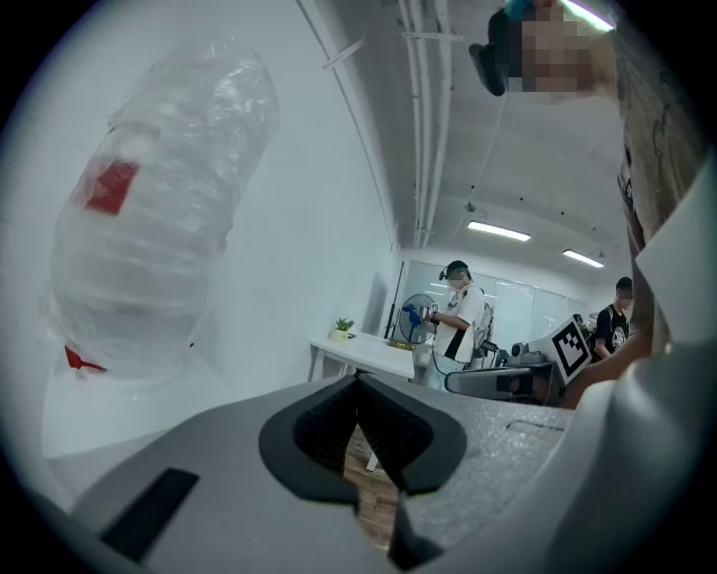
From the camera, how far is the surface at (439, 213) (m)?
3.638 m.

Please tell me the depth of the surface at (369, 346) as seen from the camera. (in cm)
120.6 cm.

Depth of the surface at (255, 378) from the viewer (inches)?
22.8 in.

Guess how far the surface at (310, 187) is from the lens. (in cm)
69.5 cm.

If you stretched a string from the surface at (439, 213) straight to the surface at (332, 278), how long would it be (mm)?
3755 mm.

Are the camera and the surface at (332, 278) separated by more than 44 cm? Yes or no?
Yes.

